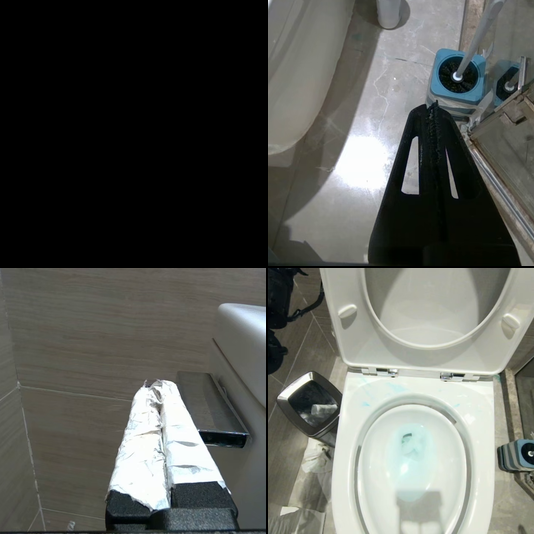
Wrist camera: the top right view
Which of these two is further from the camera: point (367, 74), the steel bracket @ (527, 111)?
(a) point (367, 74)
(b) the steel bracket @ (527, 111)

(a) point (367, 74)

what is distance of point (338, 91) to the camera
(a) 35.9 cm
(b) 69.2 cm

(b) 69.2 cm

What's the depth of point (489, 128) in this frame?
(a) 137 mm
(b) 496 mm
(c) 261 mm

(b) 496 mm

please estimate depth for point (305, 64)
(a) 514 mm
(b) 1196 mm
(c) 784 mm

(a) 514 mm

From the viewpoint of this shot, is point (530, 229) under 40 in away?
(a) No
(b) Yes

(b) Yes

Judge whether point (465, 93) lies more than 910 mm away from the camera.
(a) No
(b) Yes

(a) No

